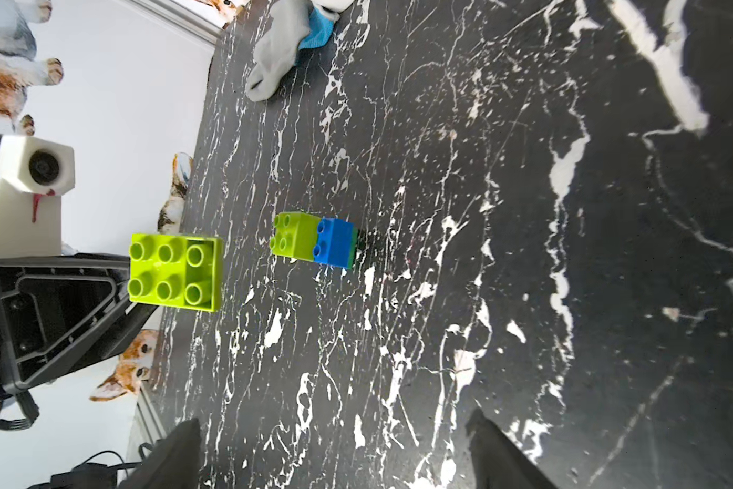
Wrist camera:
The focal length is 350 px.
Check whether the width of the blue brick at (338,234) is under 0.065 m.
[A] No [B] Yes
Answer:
B
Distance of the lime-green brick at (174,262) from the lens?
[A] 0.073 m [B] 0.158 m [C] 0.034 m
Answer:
B
